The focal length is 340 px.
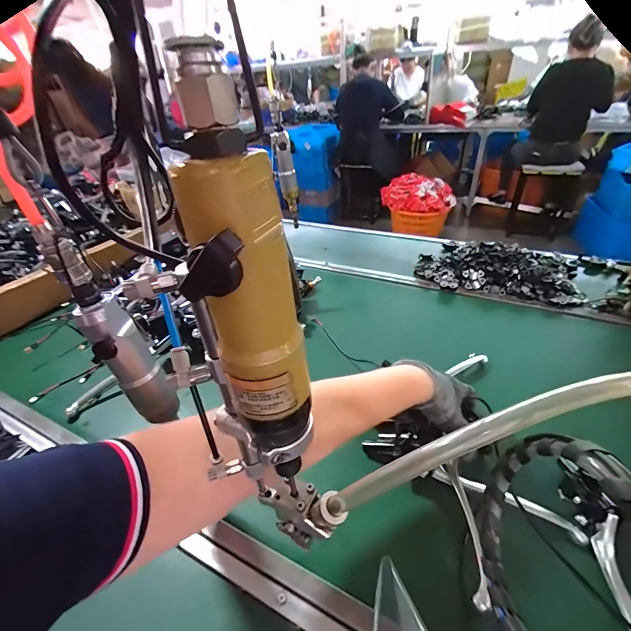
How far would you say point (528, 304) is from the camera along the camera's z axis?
0.70 m

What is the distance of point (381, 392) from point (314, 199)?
2712 millimetres

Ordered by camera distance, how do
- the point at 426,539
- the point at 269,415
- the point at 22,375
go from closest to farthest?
the point at 269,415
the point at 426,539
the point at 22,375

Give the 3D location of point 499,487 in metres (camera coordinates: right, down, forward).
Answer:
(0.151, 0.141, 0.276)

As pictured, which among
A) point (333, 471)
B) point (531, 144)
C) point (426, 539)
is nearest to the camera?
point (426, 539)

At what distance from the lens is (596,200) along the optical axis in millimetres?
2138

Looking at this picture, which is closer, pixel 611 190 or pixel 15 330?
pixel 15 330

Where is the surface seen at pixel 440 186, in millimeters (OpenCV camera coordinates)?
(876, -902, 2338)

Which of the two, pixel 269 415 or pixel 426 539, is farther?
pixel 426 539

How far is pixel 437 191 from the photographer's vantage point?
232.8 cm

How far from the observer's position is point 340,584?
33.2 centimetres

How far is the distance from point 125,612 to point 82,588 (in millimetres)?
156

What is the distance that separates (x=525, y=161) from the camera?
225.0 centimetres

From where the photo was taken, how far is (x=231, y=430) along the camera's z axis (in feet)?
0.64

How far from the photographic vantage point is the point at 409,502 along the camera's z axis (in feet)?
1.27

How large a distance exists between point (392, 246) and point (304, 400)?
0.85 meters

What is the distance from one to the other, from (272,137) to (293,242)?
341 millimetres

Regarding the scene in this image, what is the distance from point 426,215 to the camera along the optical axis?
225.6 centimetres

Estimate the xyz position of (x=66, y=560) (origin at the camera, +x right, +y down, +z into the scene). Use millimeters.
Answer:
(-143, 141, 192)

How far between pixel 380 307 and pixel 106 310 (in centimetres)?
57.9

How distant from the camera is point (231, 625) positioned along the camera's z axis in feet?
1.02

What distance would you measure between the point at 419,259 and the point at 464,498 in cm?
64.0

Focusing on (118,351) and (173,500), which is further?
(118,351)
